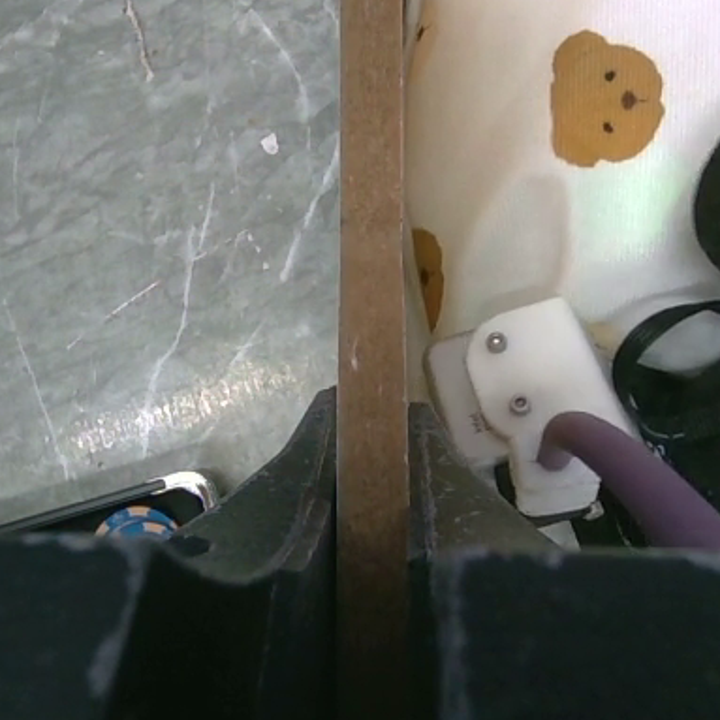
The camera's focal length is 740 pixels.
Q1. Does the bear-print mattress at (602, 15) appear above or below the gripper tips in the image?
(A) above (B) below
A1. A

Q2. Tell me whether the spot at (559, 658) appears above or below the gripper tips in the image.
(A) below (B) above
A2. A

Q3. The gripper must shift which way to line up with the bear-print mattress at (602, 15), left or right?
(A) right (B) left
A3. A

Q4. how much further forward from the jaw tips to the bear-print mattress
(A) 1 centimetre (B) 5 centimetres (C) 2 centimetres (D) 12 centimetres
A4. D

